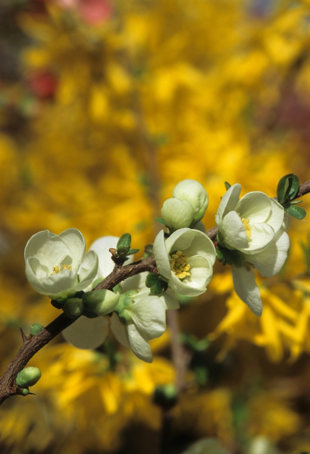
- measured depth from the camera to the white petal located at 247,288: 21.4 cm
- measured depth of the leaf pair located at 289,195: 21.4 cm
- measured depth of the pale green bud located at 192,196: 21.8 cm
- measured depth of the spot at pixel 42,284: 19.2 cm
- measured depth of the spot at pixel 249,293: 21.4 cm
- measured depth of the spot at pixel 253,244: 21.0 cm
